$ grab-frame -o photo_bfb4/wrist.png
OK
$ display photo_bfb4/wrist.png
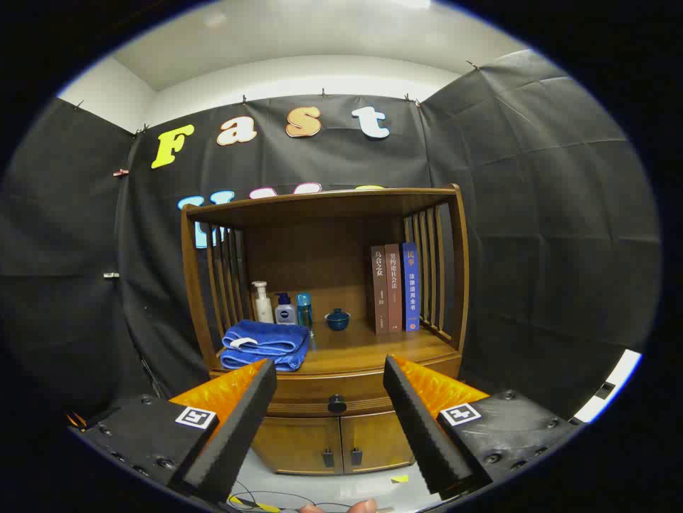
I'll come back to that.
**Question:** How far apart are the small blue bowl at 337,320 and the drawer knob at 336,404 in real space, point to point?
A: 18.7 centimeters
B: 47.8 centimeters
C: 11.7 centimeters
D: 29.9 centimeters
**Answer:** D

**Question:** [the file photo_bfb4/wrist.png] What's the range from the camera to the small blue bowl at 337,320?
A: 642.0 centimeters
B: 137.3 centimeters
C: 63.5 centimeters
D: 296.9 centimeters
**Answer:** C

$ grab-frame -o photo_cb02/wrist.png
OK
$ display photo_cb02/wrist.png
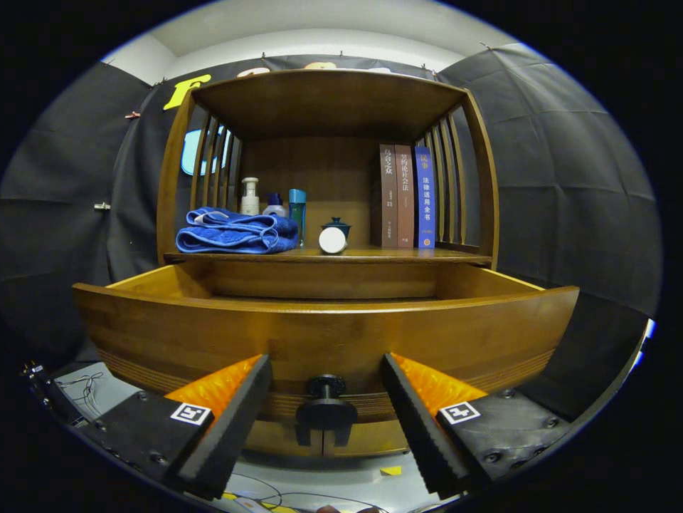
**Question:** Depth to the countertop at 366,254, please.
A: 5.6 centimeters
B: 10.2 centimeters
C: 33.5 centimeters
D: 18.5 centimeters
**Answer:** C

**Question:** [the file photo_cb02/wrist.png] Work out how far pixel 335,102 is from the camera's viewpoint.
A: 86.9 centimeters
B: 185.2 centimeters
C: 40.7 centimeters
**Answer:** C

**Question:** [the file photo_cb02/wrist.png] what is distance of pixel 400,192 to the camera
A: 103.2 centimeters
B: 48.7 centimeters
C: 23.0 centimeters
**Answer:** B

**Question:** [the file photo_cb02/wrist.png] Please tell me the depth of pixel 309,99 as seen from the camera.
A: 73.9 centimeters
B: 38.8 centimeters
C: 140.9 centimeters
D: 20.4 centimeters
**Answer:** B

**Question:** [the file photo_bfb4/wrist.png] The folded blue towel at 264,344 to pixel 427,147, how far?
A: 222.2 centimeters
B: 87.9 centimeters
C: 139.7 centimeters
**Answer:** C

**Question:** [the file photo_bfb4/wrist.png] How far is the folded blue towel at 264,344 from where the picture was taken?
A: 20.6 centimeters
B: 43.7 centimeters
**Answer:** B

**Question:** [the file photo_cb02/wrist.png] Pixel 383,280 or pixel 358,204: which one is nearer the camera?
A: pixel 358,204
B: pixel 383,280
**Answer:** B

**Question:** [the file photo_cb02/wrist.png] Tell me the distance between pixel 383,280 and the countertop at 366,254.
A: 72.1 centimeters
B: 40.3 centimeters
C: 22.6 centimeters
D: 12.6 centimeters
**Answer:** D

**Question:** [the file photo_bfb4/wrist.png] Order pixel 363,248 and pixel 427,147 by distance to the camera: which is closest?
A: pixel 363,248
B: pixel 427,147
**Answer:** A

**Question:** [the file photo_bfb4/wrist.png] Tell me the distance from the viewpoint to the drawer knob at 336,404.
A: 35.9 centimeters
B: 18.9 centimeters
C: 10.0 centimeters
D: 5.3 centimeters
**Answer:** A

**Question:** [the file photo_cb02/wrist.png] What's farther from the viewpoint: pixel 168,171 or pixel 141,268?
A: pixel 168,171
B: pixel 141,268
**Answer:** B

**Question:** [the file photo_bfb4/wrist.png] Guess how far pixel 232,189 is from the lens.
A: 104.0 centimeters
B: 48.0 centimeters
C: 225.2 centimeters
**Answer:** A

